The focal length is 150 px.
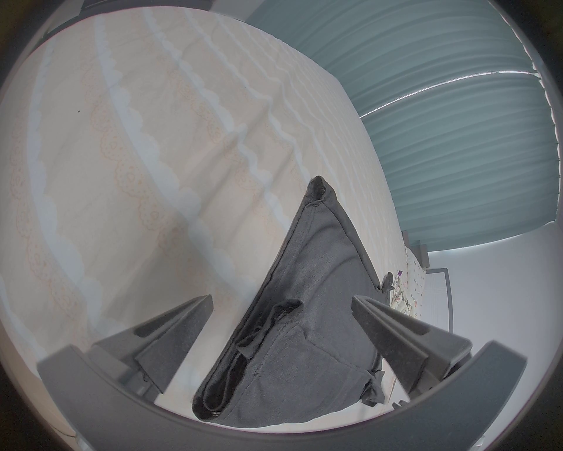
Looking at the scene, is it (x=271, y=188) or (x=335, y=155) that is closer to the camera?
(x=271, y=188)

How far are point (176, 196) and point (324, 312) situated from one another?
195mm

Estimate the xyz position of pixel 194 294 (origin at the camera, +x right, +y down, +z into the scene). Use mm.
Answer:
(-57, 45, 87)

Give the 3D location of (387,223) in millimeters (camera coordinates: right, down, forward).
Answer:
(499, -9, 622)

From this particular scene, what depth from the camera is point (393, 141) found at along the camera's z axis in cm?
108.7

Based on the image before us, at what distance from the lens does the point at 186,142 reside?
0.319ft

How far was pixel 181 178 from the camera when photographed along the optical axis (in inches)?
3.65

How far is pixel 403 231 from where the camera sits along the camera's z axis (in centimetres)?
154.8

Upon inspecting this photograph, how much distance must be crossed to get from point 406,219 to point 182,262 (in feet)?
6.732

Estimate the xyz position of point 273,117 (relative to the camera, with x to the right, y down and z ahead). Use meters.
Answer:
(-0.010, -0.144, 0.177)

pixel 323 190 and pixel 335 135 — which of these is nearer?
pixel 323 190

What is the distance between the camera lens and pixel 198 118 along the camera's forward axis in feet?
0.346

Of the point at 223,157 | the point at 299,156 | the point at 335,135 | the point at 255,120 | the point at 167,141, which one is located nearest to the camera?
the point at 167,141

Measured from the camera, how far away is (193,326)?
0.216 ft

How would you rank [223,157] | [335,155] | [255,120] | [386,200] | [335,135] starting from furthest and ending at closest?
[386,200] > [335,135] > [335,155] > [255,120] > [223,157]

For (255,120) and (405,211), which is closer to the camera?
(255,120)

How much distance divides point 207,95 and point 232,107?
0.093 ft

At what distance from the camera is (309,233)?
17.5 centimetres

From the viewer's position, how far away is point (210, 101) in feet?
0.378

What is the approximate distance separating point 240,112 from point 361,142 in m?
0.658

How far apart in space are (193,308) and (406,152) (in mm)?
1735

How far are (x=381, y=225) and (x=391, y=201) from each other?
64.6cm

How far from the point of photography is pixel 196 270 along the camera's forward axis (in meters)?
0.091
